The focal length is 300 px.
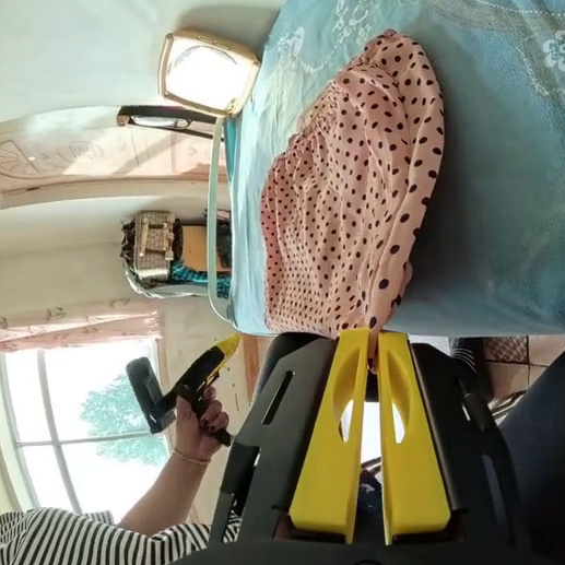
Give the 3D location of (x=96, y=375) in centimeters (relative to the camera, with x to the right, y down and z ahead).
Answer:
(-264.1, 111.2, 381.7)

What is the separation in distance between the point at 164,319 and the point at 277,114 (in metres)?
3.518

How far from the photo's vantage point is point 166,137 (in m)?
2.112

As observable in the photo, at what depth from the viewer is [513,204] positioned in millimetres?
185

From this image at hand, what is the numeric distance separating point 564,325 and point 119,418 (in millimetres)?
4888

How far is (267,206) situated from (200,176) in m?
2.351

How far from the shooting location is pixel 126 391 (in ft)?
12.892

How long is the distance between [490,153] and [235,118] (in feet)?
5.335

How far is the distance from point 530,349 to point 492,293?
2.250ft

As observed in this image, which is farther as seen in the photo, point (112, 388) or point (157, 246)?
point (112, 388)

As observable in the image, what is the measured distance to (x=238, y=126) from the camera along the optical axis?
5.005ft

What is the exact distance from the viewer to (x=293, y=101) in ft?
2.543

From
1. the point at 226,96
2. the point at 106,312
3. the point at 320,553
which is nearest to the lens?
the point at 320,553

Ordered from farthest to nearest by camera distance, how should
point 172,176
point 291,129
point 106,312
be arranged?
point 106,312, point 172,176, point 291,129

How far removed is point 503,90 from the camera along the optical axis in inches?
7.53

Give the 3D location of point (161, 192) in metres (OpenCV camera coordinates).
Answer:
(-1.169, -0.857, 2.841)

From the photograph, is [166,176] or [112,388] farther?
[112,388]

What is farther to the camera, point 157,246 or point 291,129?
point 157,246

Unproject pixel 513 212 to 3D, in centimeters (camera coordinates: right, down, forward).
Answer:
(16.7, -6.2, 18.5)

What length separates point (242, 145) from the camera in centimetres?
143.7

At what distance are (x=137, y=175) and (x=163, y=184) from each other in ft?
0.898

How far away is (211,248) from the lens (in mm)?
1491

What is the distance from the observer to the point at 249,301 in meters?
1.151
